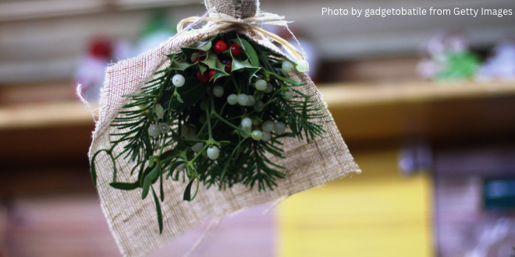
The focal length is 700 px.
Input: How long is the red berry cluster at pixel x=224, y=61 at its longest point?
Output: In the real world, the longest dimension of the red berry cluster at pixel x=224, y=61 is about 4.6 centimetres.
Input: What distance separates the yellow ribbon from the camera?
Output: The picture puts the yellow ribbon at a depth of 64.9 centimetres.
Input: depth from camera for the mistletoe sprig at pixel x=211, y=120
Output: In this image, the depth of the mistletoe sprig at pixel x=211, y=120 is roughly 64.7 centimetres.
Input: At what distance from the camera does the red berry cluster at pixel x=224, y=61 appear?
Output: From the viewpoint of this photo, the red berry cluster at pixel x=224, y=61 is 62.5 centimetres away.
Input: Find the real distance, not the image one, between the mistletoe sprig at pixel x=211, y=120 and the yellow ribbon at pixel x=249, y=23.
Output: The distance of the mistletoe sprig at pixel x=211, y=120 from the yellow ribbon at pixel x=249, y=23 is about 9.7 centimetres.
